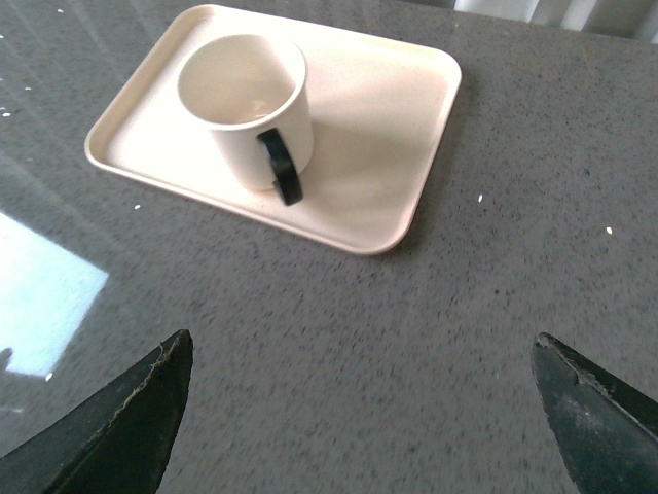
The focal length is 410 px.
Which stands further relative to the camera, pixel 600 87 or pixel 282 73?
pixel 600 87

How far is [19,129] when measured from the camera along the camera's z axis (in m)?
0.401

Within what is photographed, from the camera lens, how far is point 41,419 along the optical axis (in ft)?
0.914

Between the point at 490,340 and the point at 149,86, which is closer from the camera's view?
the point at 490,340

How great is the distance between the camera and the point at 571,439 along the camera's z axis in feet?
0.282

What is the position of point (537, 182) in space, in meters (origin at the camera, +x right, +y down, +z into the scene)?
(0.170, -0.057, 0.333)

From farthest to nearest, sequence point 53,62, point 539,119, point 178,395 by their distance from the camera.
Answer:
1. point 53,62
2. point 539,119
3. point 178,395

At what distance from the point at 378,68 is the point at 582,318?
0.284m

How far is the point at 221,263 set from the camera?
32.1 cm

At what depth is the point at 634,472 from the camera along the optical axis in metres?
0.071

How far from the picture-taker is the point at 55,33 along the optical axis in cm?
46.5

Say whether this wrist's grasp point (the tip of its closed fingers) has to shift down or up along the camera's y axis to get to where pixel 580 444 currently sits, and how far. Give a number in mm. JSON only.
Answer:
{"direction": "down", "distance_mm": 17}

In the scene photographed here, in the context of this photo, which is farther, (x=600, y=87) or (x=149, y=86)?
(x=149, y=86)

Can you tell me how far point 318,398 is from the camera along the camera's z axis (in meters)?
0.273

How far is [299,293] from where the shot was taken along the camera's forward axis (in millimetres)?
306

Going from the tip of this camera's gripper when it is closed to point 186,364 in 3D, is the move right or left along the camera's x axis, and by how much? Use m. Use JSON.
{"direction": "left", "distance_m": 0.041}

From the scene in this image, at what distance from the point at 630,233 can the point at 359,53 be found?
29.0 cm

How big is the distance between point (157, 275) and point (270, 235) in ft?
0.308

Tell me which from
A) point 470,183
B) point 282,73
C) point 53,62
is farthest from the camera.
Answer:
point 53,62

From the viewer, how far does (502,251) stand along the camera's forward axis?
0.309m

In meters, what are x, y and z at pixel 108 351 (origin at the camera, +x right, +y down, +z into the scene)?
(-0.161, 0.073, 0.297)

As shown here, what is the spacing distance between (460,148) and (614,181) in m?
0.124

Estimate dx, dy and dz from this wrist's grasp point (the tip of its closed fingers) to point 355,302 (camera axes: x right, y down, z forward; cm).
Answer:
(1.1, 1.4, 20.0)

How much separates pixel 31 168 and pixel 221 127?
0.789 ft

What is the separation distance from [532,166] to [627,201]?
76mm

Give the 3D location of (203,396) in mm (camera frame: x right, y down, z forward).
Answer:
(-86, 99, 278)

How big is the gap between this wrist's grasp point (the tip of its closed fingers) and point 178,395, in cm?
4.3
